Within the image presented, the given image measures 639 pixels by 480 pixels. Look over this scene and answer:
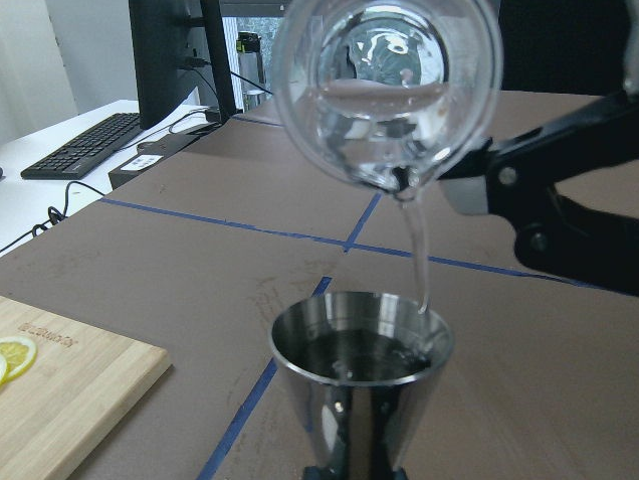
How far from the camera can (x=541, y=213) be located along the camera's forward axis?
12.5 cm

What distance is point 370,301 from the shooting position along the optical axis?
128 millimetres

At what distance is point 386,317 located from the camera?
126mm

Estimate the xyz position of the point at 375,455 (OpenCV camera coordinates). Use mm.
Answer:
(13, 50, 107)

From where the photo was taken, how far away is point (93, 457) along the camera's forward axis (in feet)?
1.112

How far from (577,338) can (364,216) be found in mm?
298

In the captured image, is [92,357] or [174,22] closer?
[92,357]

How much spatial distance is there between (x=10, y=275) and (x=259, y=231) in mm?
294

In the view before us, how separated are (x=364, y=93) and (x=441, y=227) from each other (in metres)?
0.502

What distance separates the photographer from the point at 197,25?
102.7 centimetres

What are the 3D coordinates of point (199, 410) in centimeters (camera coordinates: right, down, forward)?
(-9.6, 13.6, 37.2)

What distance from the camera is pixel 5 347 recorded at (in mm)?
410

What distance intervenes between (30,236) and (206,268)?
0.431 meters

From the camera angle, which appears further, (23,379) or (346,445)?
(23,379)

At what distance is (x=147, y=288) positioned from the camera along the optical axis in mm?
512

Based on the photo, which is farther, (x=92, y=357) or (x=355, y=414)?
(x=92, y=357)

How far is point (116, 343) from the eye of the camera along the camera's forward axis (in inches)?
16.36

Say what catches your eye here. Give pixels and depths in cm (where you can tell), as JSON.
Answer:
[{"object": "jigger", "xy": [361, 372], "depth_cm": 12.2}, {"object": "clear cup", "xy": [386, 90]}]
